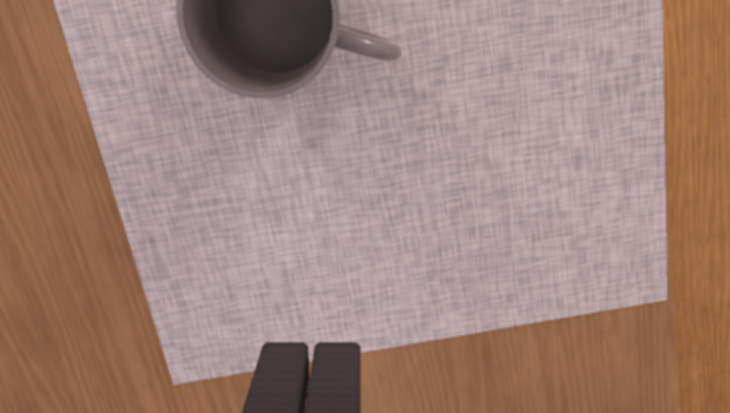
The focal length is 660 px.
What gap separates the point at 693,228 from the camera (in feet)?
4.509

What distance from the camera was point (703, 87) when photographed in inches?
50.60

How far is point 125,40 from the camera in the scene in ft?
1.320

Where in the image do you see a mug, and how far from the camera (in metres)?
(264, 15), 0.397 metres

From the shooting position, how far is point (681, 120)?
1.303 m

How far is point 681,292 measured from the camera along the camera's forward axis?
141.9 centimetres

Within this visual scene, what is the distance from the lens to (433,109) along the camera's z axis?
42.2cm

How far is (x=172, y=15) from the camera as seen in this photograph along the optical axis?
399 millimetres

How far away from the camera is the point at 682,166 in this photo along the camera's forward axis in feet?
4.372

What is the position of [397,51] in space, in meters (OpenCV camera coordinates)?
(0.017, -0.080, 0.342)

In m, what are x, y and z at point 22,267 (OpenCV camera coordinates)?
(-0.231, 0.041, 0.445)
